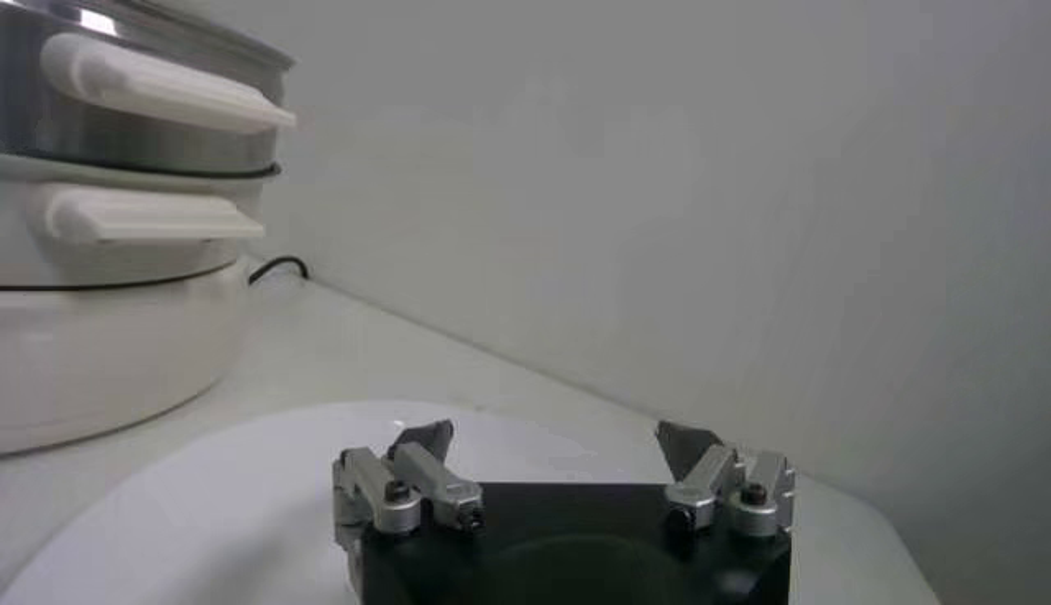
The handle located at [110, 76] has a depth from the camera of 20 cm.
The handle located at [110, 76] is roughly 2 cm across.
